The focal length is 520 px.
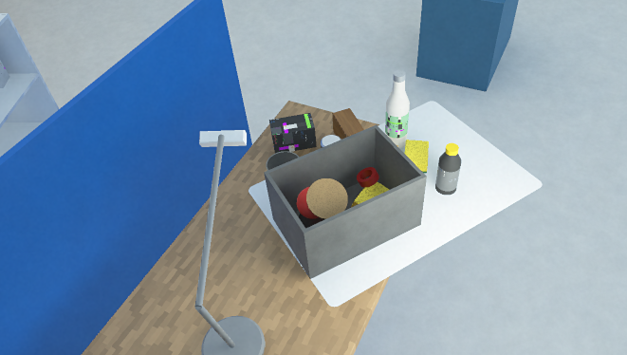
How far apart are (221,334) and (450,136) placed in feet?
2.765

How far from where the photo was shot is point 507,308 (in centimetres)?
204.7

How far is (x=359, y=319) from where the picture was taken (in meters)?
1.109

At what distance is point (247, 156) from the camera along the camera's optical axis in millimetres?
1471

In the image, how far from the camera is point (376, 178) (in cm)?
124.4

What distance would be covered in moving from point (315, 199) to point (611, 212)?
1741 mm

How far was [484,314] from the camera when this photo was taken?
2.035m

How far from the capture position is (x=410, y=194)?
3.789 feet

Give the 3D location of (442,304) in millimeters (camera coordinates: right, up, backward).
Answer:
(503, -494, -2076)

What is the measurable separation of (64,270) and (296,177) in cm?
59.8

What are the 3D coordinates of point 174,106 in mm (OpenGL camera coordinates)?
(-385, 195, -1431)

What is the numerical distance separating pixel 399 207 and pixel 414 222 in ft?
0.309

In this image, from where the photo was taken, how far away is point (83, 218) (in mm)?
1249

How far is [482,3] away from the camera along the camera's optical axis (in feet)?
8.509

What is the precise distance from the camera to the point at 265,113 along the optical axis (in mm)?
2953

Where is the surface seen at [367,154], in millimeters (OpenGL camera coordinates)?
(134, 58, -1309)

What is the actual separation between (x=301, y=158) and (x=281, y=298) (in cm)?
31.5

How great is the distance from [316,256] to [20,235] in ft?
2.068
